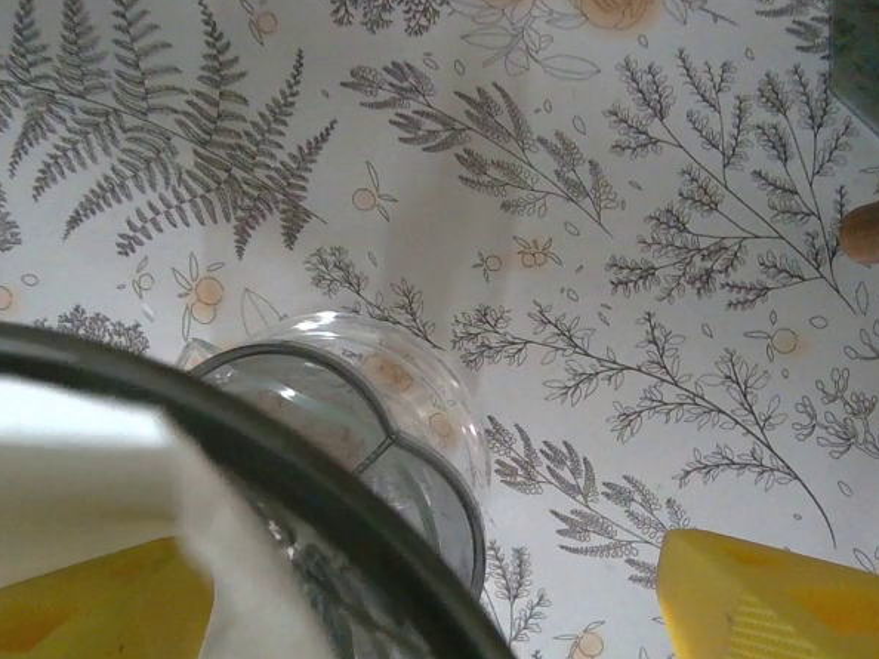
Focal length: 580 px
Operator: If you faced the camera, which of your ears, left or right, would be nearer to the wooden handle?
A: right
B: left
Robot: B
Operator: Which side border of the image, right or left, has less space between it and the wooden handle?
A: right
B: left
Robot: A
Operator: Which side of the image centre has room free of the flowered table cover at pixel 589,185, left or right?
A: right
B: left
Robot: B
